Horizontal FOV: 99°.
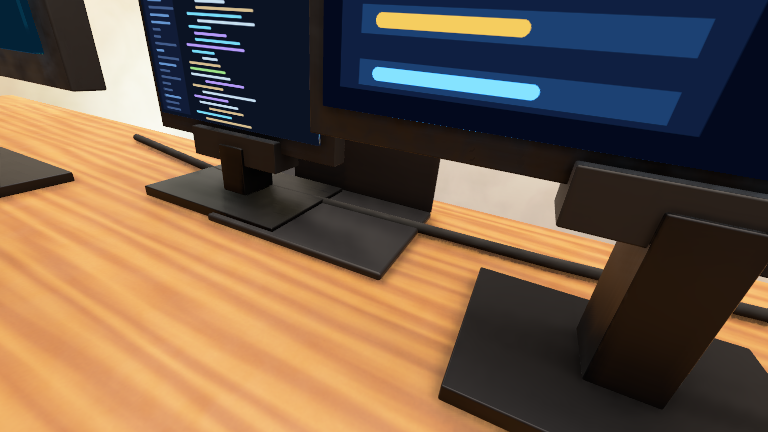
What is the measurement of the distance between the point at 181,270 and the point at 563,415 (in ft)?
1.39

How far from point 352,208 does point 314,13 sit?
0.33 m

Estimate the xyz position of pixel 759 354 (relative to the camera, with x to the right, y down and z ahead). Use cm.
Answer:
(41.3, 15.2, 36.2)

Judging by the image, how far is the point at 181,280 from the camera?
0.39 metres

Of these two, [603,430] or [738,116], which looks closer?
[738,116]

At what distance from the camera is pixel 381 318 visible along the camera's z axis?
14.12 inches

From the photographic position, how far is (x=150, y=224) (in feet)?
1.61

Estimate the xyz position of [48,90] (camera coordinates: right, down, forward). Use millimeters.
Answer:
(-1805, -675, 1768)

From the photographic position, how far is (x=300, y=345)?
0.32 metres

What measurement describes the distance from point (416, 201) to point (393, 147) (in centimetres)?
29.7

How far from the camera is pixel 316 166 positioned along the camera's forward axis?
65.7 centimetres

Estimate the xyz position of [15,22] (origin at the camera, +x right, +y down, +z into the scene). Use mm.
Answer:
(-323, -170, 288)

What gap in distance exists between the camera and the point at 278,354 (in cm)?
30.5

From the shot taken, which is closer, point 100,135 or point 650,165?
point 650,165

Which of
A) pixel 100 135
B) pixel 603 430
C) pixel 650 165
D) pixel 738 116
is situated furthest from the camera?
pixel 100 135

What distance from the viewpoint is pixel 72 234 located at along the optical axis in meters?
0.45

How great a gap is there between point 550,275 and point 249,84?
1.707 feet

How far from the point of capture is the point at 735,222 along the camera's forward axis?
0.683ft

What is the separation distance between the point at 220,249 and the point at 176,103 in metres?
0.30

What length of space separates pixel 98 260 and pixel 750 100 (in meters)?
0.61

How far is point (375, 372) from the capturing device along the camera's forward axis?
0.973ft

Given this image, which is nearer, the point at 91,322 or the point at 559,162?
the point at 559,162

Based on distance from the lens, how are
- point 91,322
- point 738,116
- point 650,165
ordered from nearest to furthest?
point 738,116
point 650,165
point 91,322
